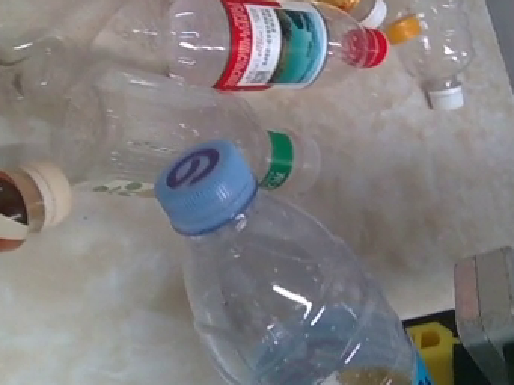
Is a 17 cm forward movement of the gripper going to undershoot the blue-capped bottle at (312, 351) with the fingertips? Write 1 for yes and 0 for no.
0

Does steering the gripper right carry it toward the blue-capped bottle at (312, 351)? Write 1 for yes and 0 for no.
1

